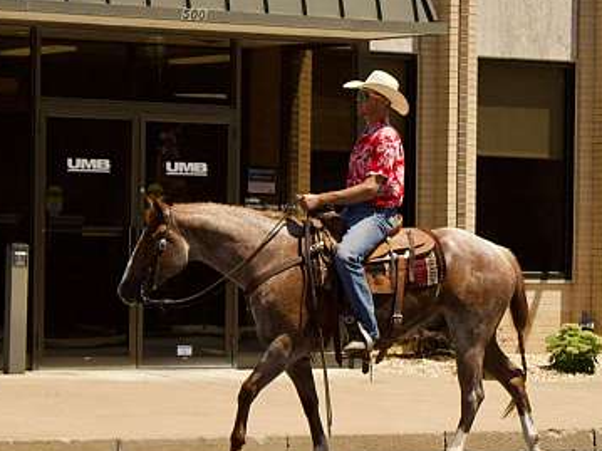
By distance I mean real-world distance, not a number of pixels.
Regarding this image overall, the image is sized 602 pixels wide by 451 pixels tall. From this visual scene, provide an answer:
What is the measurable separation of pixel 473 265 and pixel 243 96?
9000 mm

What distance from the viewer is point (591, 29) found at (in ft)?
93.8

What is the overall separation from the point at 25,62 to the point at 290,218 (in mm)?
8187

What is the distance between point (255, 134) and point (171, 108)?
46.8 inches

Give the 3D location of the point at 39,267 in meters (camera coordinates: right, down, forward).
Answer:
(-2.56, 0.41, 23.63)

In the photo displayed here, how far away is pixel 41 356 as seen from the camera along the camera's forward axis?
23.7 metres

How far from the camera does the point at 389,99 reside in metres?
16.2

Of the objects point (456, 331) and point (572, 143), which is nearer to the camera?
point (456, 331)

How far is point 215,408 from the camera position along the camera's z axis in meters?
19.9

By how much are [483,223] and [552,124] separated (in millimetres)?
1523

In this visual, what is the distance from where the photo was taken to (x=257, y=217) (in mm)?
16180

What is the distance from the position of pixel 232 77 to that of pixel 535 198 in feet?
16.9

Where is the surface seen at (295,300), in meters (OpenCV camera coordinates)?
(-0.03, 0.50, 15.89)

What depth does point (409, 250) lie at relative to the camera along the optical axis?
53.4ft

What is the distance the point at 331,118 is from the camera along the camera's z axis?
85.9ft

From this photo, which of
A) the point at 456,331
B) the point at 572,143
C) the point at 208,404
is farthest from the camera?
the point at 572,143

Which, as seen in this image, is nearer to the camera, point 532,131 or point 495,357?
point 495,357

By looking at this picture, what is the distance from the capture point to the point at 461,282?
16.4 meters

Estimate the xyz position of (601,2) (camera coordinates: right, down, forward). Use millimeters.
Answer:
(3560, -2646, 28493)

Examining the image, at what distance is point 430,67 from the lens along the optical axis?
89.7ft

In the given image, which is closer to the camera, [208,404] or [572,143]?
[208,404]

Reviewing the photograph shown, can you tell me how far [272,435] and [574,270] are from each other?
11.3m

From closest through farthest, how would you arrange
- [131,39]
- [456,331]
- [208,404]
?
[456,331]
[208,404]
[131,39]
